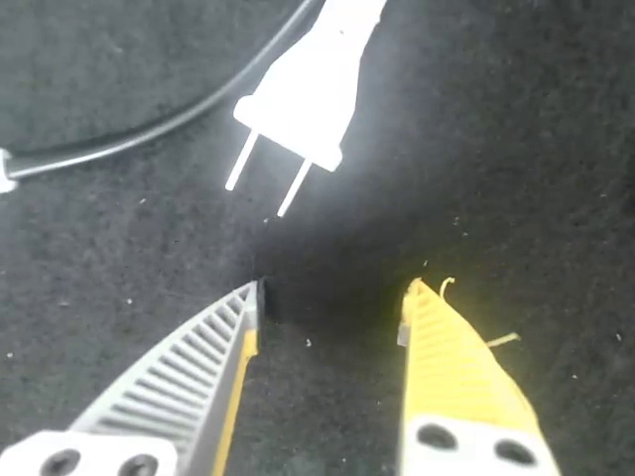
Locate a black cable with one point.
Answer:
(129,140)

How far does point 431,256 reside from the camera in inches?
4.49

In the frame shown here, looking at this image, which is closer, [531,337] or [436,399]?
[436,399]

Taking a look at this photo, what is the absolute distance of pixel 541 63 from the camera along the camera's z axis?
0.098 m

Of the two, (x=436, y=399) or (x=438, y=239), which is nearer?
(x=436, y=399)

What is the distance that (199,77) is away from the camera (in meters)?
0.097

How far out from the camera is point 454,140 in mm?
103

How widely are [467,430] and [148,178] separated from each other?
83 millimetres

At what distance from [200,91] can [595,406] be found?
0.142 meters

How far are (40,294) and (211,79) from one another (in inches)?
2.74

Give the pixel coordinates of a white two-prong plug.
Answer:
(303,105)

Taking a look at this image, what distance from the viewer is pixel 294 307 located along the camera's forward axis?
4.65 inches

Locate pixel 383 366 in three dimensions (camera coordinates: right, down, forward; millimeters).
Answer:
(22, 38, 126)

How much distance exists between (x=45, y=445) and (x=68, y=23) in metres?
0.079

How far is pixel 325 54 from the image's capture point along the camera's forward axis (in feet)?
0.282

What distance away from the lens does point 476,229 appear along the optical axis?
0.112m

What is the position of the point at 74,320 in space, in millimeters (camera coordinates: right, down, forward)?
(-60, 23, 118)

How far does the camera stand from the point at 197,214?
0.108m

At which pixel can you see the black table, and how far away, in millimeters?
(515, 150), 105 millimeters
